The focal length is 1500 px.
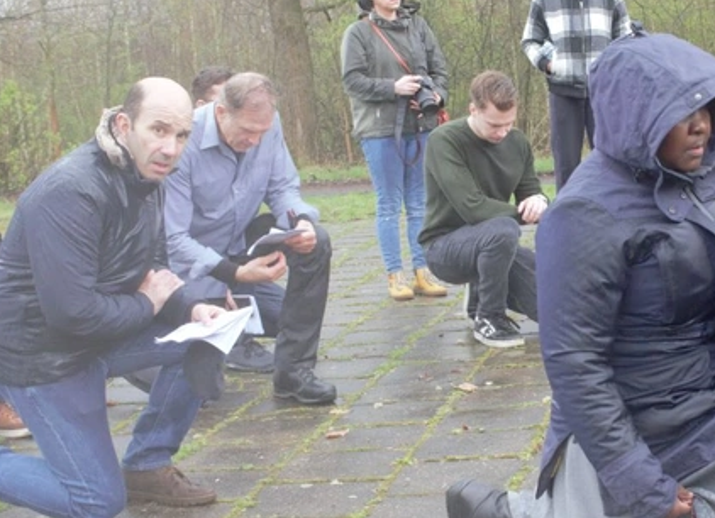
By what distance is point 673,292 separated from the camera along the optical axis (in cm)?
378

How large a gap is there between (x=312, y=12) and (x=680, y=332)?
1882 cm

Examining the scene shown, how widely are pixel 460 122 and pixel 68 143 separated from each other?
20910 millimetres

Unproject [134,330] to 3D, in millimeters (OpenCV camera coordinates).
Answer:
(-773, 250, 5261)

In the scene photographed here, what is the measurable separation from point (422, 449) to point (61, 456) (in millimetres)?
1469

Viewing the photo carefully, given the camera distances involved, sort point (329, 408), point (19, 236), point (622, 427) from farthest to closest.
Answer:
point (329, 408), point (19, 236), point (622, 427)

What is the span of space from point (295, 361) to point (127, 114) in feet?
6.62

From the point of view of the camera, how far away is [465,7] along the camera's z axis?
850 inches

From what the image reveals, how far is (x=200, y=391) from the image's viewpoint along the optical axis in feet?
17.9

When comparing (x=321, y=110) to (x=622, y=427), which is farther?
(x=321, y=110)

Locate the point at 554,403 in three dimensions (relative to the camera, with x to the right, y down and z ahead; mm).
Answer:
(516, 379, 3912)

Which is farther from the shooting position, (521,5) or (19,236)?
(521,5)

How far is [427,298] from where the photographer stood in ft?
30.2

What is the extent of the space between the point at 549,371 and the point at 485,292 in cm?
375

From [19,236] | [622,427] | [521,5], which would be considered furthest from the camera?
[521,5]

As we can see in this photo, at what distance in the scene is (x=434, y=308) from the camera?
883 cm

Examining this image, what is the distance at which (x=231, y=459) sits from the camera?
6005 millimetres

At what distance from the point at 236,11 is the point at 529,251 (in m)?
17.4

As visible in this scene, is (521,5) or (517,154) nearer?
(517,154)

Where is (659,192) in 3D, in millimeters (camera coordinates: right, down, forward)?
(764, -169, 3762)

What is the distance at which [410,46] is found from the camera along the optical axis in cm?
925

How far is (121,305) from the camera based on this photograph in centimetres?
518

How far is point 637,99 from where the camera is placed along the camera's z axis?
11.9 ft
